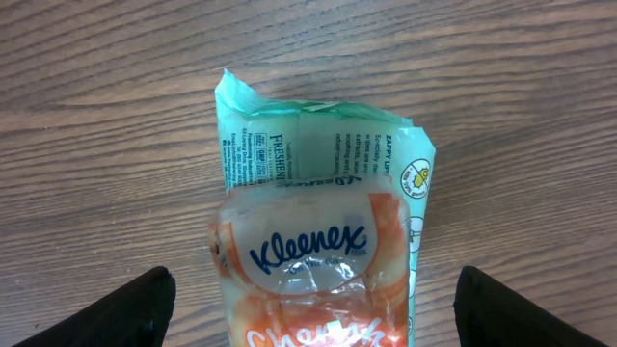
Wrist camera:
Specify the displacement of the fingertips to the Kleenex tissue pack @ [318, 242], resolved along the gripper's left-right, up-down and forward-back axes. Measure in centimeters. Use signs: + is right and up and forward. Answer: (0.3, 2.1, -0.6)
